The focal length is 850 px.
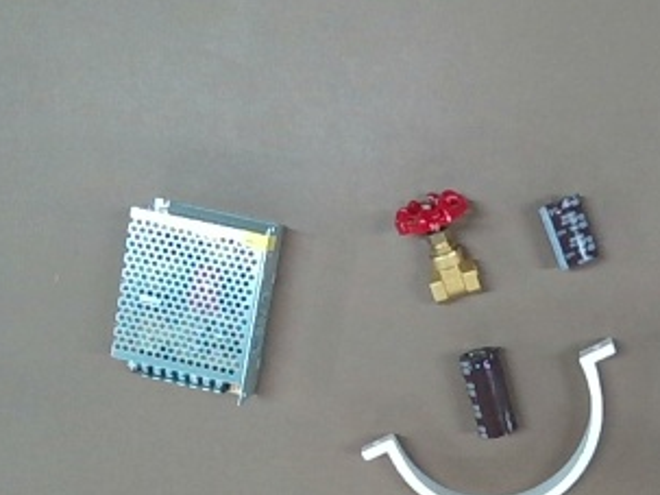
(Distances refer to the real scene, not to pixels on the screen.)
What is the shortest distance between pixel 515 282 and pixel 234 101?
241 millimetres

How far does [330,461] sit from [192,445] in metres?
0.108

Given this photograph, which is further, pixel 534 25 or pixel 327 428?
pixel 327 428

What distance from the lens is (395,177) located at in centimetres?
61.8

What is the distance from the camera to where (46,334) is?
68.6 centimetres

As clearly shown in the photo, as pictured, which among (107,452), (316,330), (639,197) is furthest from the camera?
(107,452)

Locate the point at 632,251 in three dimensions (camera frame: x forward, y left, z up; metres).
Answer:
(0.582, -0.216, -0.002)

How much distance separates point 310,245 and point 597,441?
25.8cm

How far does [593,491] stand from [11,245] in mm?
477

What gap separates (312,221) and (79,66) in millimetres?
203

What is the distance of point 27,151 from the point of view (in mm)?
679

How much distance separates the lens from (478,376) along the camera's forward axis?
0.589 meters

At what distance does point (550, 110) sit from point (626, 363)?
0.190 metres

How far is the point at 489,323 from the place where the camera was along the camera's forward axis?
0.608m

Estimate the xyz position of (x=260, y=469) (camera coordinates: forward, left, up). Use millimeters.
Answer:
(655, 52, -172)

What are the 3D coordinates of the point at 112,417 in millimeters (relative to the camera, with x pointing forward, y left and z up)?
(679, 166, -133)

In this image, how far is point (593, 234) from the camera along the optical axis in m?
0.588

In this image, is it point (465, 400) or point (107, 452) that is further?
point (107, 452)

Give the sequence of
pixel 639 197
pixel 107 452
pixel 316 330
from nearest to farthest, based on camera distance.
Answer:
1. pixel 639 197
2. pixel 316 330
3. pixel 107 452

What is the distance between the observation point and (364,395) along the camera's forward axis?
0.633m

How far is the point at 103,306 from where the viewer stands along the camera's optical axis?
67.4 centimetres

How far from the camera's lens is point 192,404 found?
66.3 cm

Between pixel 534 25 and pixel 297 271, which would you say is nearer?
pixel 534 25
